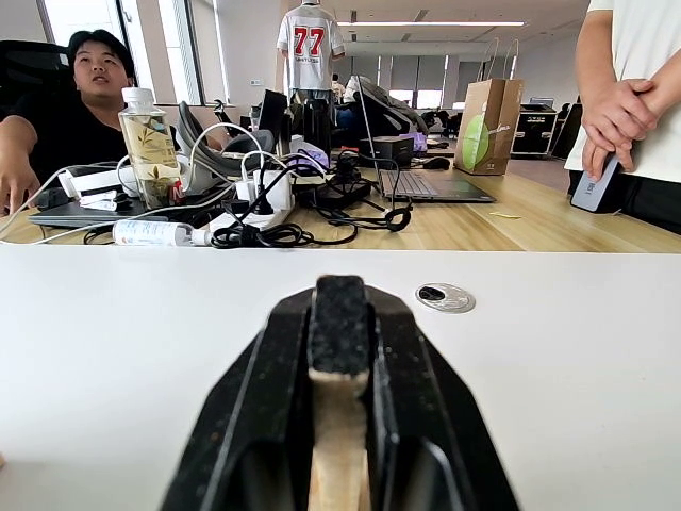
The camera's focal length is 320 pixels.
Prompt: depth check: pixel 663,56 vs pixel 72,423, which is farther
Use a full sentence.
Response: Comparing pixel 72,423 and pixel 663,56, the more distant object is pixel 663,56.

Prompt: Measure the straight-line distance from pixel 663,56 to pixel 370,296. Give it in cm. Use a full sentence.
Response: The actual distance between pixel 663,56 and pixel 370,296 is close to 84.1cm.

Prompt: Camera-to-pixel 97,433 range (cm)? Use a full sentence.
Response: The camera depth at pixel 97,433 is 19.2cm.

